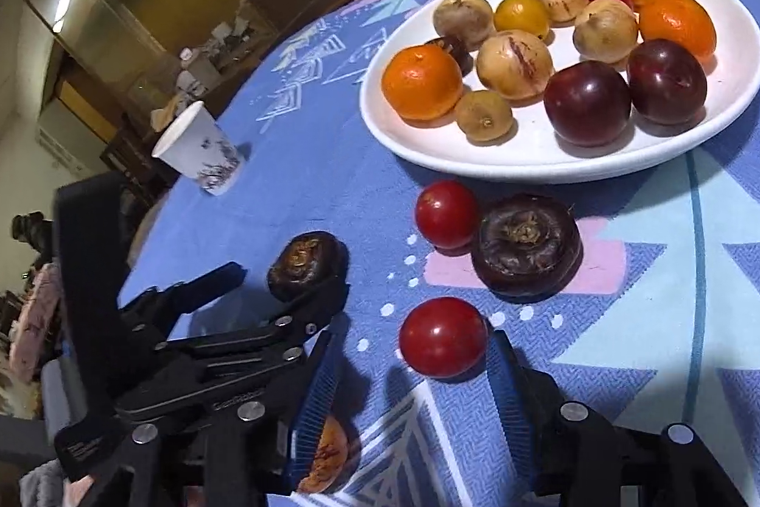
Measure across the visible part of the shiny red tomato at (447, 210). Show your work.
Actual span ≈ 3.4 cm
Endpoints: (447, 180), (447, 255)
Span in the image = 255 − 180 = 75 px
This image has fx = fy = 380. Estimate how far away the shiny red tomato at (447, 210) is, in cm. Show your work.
Depth = focal length × actual span ÷ span in the image = 380 × 3.4 ÷ 75 = 17.2 cm
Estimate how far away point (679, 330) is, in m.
0.108
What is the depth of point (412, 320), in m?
0.131
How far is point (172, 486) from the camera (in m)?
0.053
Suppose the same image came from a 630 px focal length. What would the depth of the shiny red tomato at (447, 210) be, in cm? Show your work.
Depth = focal length × actual span ÷ span in the image = 630 × 3.4 ÷ 75 = 28.6 cm
